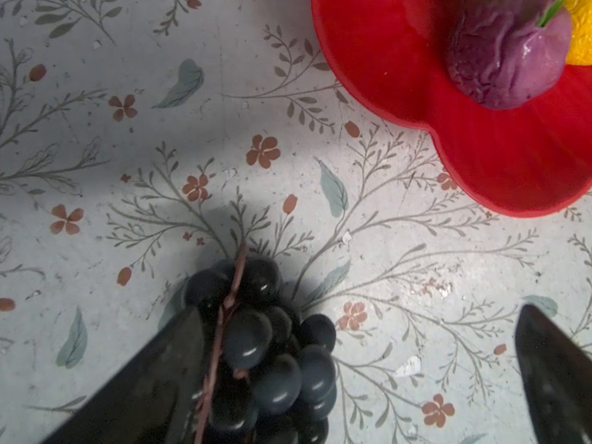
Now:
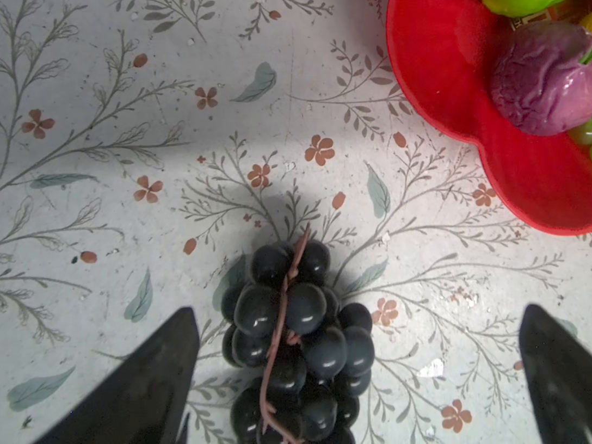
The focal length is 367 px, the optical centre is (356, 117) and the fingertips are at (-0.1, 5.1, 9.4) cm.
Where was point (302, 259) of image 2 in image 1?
[243, 283]
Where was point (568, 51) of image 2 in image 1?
[523, 15]
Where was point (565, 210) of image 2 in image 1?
[532, 189]
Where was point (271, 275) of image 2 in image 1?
[208, 305]
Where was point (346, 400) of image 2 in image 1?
[311, 423]
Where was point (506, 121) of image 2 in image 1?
[467, 99]
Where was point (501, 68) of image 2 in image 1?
[455, 42]
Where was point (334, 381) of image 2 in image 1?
[293, 409]
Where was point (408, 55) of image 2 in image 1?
[345, 36]
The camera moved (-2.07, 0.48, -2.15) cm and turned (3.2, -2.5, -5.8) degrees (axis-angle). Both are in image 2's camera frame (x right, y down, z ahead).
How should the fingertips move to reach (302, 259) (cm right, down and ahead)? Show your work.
Same point in image 1: (243, 283)
Lens distortion: small
With the camera's turn undone = (243, 283) rotated by (-3.2, 2.5, 5.8) degrees = (240, 294)
Shift in x = 240 − 302 = -62 px
Pixels from centre = 240 − 356 = -116 px
Depth = (focal length × move right − pixels from centre × move ahead) ÷ shift = (367 × (-2.07) − (-116) × (-2.15)) ÷ (-62) = (-759.69 − 249.4) ÷ (-62) = -1009.09 ÷ (-62) = 16.3 cm
Right of the camera ≈ -2.4 cm
Down from the camera ≈ 5.9 cm
Offset = (right, down, depth) − fingertips = (-2.4, 5.9, 16.3) − (-0.1, 5.1, 9.4) = (-2.3, 0.8, 6.9) cm
If I closed now, would that point be between the fingertips? no
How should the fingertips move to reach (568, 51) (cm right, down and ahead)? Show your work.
Same point in image 1: (523, 15)
Lens distortion: small
With the camera's turn undone = (523, 15) rotated by (-3.2, 2.5, 5.8) degrees = (549, 53)
Shift in x = 549 − 568 = -19 px
Pixels from centre = 549 − 356 = 193 px
Depth = (focal length × move right − pixels from centre × move ahead) ÷ shift = (367 × (-2.07) − 193 × (-2.15)) ÷ (-19) = (-759.69 − (-414.95)) ÷ (-19) = -344.74 ÷ (-19) = 18.1 cm
Right of the camera ≈ 10.4 cm
Down from the camera ≈ -3.1 cm
Offset = (right, down, depth) − fingertips = (10.4, -3.1, 18.1) − (-0.1, 5.1, 9.4) = (10.5, -8.2, 8.7) cm
If I closed now, would that point be between the fingertips? no
